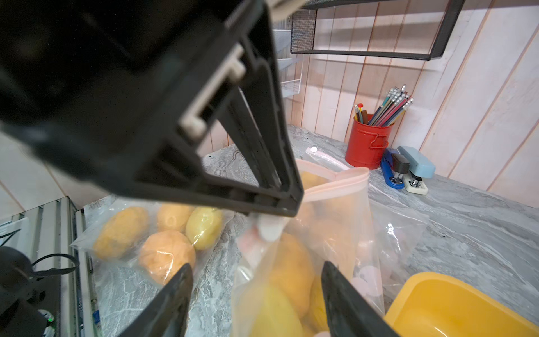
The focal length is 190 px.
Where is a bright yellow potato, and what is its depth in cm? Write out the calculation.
Pixel: (167, 221)
Endpoints: (157, 216), (188, 218)
Size in pixels = √((188 - 157)² + (218 - 216)²) = 31 px
Physical size ≈ 5.1 cm
Depth = focal length × physical size / size in pixels = 190 × 5.1 / 31 = 31.3 cm
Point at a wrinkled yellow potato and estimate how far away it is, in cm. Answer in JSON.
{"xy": [124, 229], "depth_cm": 29.9}
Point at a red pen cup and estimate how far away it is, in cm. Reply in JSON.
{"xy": [367, 143], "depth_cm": 49.1}
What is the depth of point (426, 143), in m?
0.509
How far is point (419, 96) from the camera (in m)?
0.493
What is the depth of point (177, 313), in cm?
7.8
